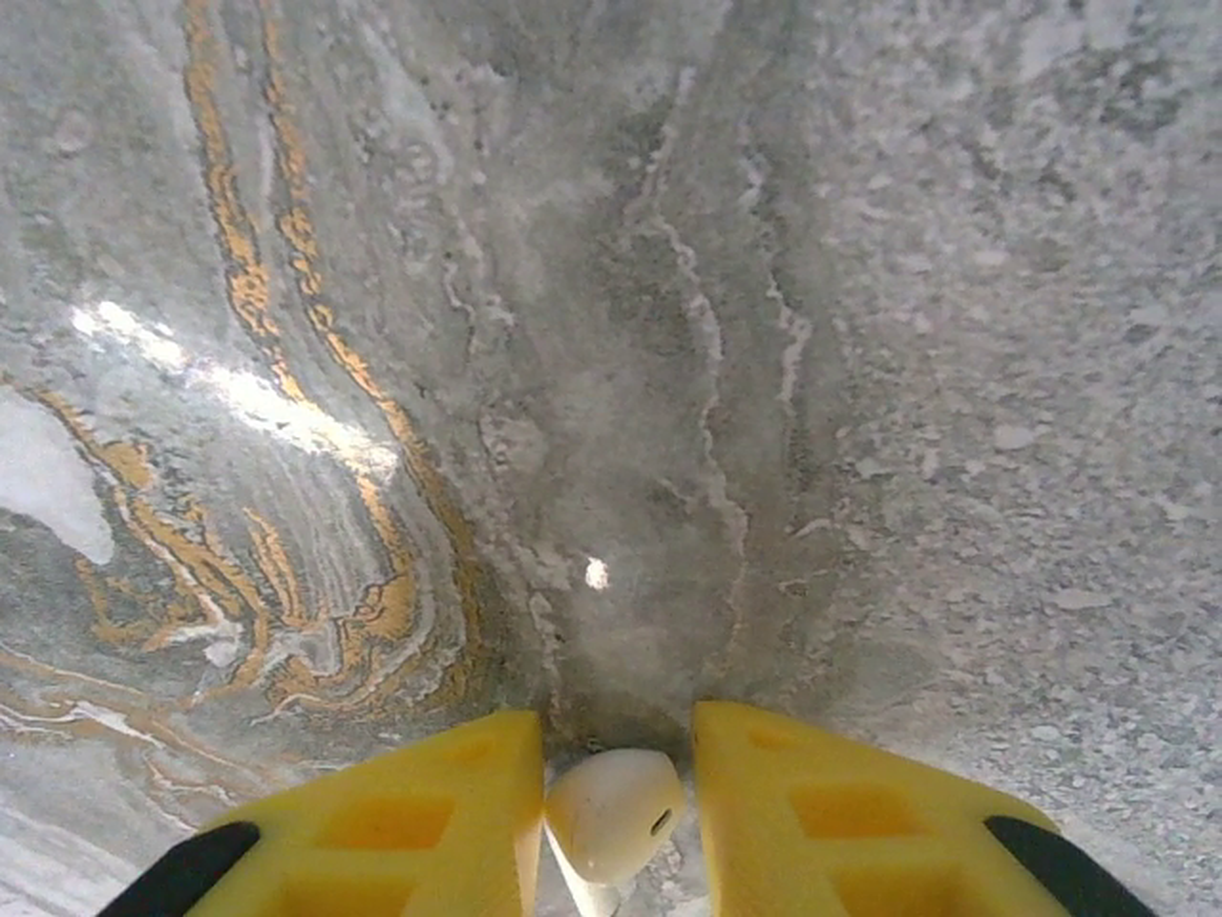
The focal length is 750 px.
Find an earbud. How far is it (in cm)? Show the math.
Location: (615, 816)
Endpoints: (559, 856), (687, 792)
Span in pixels = sqrt((687 - 559)^2 + (856 - 792)^2) = 143 px
Physical span: about 1.8 cm
Distance = focal length * physical span / span in pixels = 750 * 1.8 / 143 = 9.4 cm
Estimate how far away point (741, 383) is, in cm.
7.0
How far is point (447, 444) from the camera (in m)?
0.07
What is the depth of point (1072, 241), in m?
0.06
